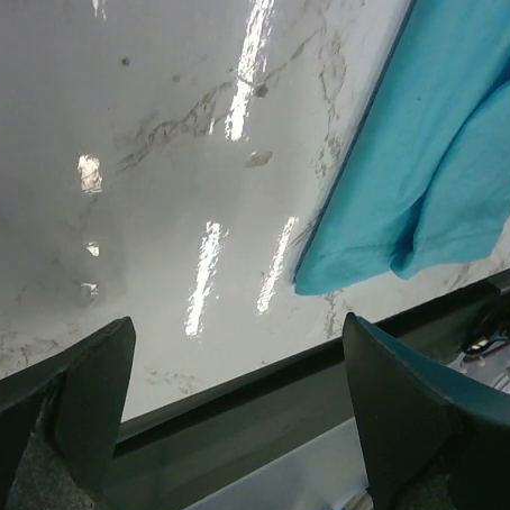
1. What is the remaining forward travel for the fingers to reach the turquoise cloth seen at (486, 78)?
around 0.103 m
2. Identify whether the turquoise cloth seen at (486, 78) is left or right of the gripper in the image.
right
